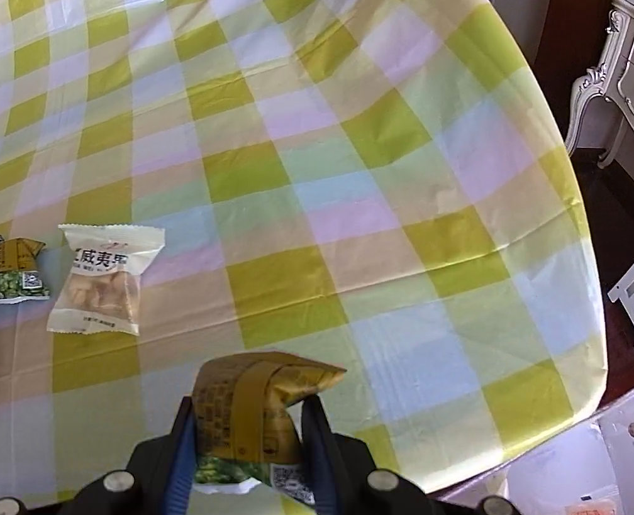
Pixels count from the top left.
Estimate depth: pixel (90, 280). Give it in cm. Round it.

19 centimetres

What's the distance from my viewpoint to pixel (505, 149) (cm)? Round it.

23 centimetres

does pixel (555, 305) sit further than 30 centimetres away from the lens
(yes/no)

no

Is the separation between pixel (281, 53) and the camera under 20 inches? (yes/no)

yes

